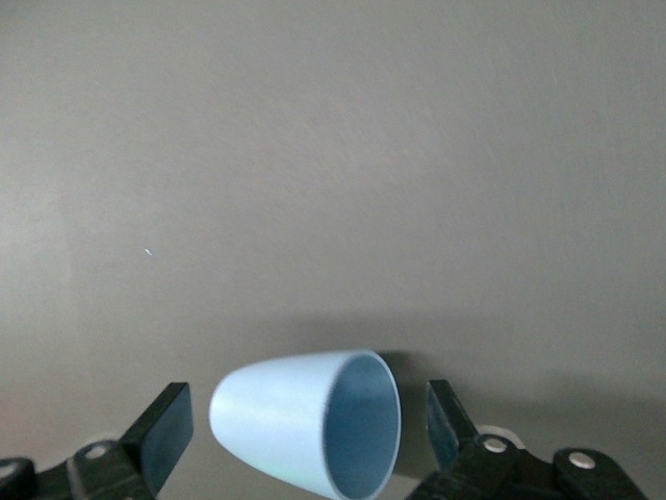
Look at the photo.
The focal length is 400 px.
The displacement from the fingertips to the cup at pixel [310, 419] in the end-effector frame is 0 inches left, 1 inch down and 1 inch forward.
